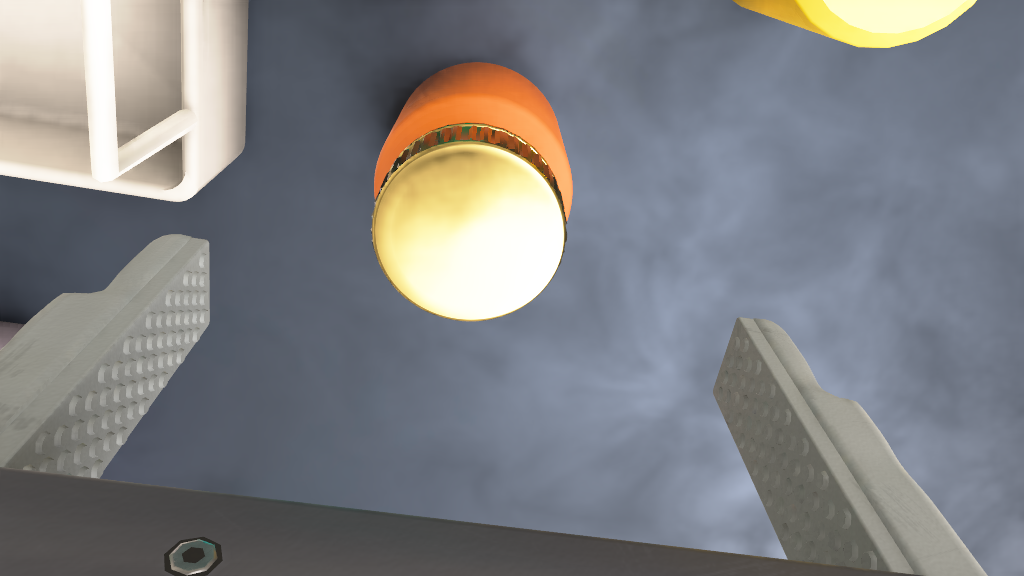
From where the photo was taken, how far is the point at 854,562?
0.354 ft

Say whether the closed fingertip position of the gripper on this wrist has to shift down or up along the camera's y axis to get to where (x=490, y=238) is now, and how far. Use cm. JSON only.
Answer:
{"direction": "up", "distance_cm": 1.9}

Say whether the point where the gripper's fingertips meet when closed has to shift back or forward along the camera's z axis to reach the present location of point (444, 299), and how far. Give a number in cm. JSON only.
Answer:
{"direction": "forward", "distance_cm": 3.6}

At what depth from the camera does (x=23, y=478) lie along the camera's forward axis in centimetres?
7.1

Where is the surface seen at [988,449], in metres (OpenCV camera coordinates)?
(0.209, 0.071, 0.334)

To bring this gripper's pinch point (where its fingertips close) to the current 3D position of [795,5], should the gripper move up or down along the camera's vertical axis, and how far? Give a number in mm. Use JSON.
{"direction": "up", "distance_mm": 74}

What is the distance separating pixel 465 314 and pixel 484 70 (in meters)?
0.087

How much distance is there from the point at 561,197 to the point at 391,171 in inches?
1.71

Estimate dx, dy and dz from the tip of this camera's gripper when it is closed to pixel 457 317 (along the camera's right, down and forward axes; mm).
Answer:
(-6, 1, 38)

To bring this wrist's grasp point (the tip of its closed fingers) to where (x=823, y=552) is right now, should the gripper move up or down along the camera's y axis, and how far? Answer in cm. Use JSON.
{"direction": "down", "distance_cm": 3.3}

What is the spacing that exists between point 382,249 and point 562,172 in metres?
0.057

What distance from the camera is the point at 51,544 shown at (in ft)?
0.214

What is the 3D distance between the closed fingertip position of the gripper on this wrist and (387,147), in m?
0.073

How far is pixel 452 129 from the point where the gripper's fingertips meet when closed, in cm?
5.5

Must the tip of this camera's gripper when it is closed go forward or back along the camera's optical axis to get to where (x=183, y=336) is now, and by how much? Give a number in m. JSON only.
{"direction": "back", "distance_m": 0.019}

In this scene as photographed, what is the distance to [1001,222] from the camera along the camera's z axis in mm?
288

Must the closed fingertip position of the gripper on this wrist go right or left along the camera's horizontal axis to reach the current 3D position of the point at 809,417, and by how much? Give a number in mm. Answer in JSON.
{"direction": "right", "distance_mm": 59}

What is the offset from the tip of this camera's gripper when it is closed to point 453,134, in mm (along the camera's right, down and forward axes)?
(-6, -44, 22)

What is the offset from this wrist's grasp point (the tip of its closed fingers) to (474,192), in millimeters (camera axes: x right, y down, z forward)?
(-1, -30, 23)

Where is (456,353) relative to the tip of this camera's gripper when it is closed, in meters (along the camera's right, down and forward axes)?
(-0.015, 0.020, 0.147)
